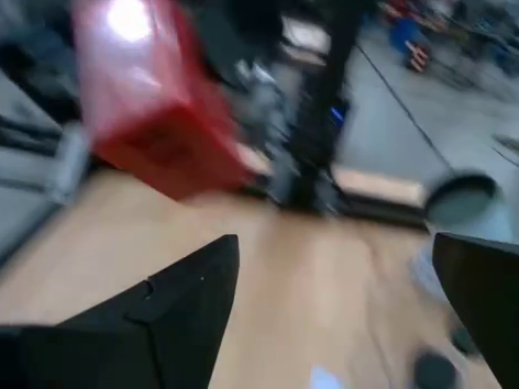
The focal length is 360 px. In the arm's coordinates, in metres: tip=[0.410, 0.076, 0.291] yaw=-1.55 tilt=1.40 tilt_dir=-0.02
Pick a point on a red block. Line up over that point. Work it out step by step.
Red block: pixel (151, 98)
Where the gripper would land: below the picture
Offset right in the picture ~ -0.058 m
Offset up in the picture ~ 0.001 m
Picture right, in the arm's axes = (cos(yaw), sin(yaw)) = (cos(-1.55), sin(-1.55)) = (0.021, -1.000)
Picture up, in the arm's axes = (-sin(yaw), cos(yaw)) = (1.000, 0.021)
Move = offset right * picture right + offset up * picture up = -0.058 * (0.021, -1.000) + 0.001 * (1.000, 0.021) = (0.000, 0.058) m
New position = tip + move = (0.410, 0.076) + (0.000, 0.058) = (0.410, 0.134) m
Length of the move = sqrt(0.000**2 + 0.058**2) = 0.058 m
Already lined up (within 0.02 m)? 0.058 >= 0.02, so no
